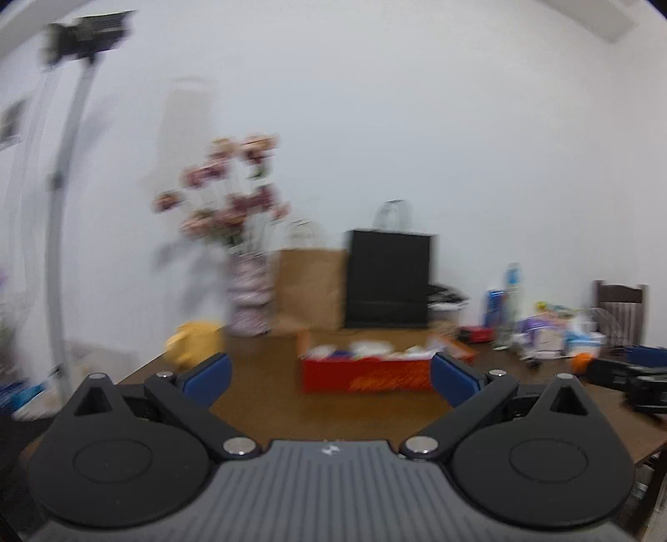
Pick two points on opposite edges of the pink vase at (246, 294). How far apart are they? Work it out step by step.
Actual size ≈ 13.2 cm
Endpoints: (228, 294), (272, 294)
Size in the image = 272 − 228 = 44 px
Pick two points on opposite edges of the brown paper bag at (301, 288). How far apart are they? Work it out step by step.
Actual size ≈ 21.1 cm
Endpoints: (275, 287), (344, 290)
Size in the image = √((344 − 275)² + (290 − 287)²) = 69 px
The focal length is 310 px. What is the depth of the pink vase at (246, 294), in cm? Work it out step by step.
Distance from the camera = focal length × actual size / size in the image = 310 × 13.2 / 44 = 93.0 cm
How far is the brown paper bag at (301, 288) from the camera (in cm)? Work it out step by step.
Distance from the camera = focal length × actual size / size in the image = 310 × 21.1 / 69 = 94.8 cm
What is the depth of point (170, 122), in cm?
94.6
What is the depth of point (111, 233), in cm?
96.8
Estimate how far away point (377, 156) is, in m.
0.966
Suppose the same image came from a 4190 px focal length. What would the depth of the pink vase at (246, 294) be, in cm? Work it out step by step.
Distance from the camera = focal length × actual size / size in the image = 4190 × 13.2 / 44 = 1257.0 cm
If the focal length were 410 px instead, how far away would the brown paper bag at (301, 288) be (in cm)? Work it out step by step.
Distance from the camera = focal length × actual size / size in the image = 410 × 21.1 / 69 = 125.4 cm
